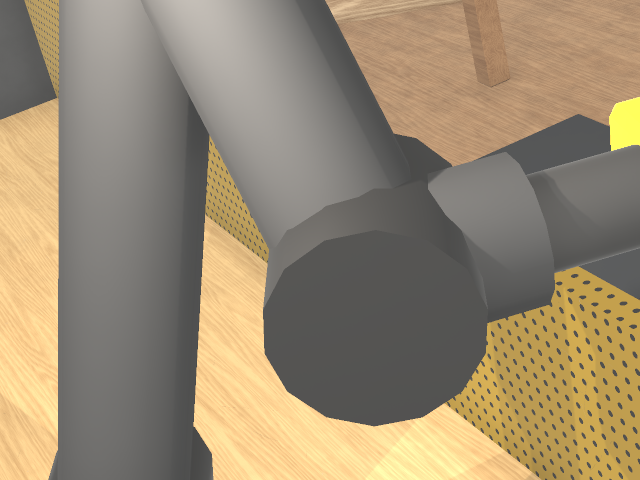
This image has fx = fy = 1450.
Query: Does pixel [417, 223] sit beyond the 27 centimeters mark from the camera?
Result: yes
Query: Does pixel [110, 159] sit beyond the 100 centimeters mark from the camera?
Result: no
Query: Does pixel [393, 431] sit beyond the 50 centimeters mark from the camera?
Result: yes
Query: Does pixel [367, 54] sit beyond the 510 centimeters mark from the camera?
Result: no
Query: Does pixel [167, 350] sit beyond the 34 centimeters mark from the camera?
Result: yes
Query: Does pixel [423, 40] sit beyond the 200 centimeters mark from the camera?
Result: yes
